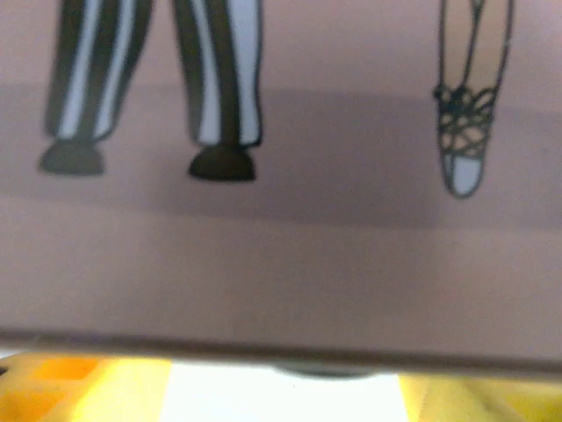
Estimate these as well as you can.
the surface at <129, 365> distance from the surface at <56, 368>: 1.4 cm
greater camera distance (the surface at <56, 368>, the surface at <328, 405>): the surface at <328, 405>
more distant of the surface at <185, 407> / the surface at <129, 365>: the surface at <185, 407>
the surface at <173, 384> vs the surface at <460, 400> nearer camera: the surface at <460, 400>
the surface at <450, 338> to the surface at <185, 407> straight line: 9.9 cm
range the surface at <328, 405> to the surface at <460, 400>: 7.5 cm
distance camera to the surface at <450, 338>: 6.9 cm
